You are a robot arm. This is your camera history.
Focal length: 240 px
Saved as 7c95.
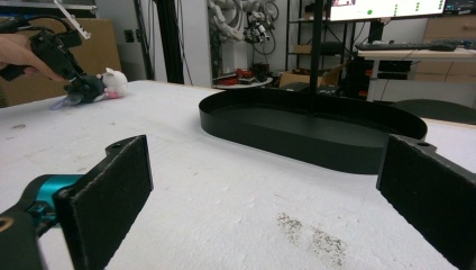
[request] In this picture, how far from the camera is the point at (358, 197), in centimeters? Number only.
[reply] 20.3
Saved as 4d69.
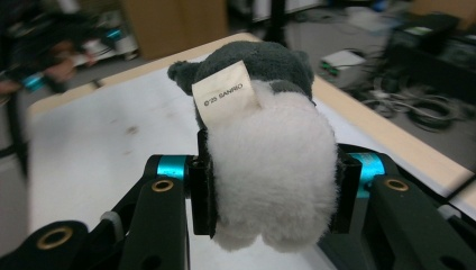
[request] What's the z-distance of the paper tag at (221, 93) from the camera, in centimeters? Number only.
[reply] 8.2
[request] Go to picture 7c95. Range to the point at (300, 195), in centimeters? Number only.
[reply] 21.0
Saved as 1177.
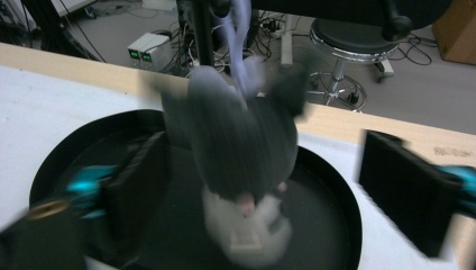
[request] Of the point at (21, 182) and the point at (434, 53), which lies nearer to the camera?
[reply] point at (21, 182)
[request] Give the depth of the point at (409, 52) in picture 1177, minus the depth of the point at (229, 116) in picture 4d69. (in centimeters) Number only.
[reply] 156.5
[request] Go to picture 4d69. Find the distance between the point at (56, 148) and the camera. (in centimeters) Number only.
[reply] 43.2
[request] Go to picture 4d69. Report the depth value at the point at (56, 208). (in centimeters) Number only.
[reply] 34.8
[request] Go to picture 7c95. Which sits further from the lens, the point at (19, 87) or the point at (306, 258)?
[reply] point at (19, 87)
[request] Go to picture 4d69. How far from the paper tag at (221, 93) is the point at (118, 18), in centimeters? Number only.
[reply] 220.3
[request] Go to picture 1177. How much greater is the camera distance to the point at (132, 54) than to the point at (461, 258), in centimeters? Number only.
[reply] 123.4
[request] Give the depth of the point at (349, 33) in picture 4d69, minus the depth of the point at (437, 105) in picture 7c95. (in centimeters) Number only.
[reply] 109.8
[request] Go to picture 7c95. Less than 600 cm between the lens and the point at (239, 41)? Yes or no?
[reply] Yes.
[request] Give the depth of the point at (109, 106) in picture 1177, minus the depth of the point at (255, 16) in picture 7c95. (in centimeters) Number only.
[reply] -245.2
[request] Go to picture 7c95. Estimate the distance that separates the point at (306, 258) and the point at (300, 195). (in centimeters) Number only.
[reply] 6.4
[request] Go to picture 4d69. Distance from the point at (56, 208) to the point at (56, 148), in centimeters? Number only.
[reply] 13.2
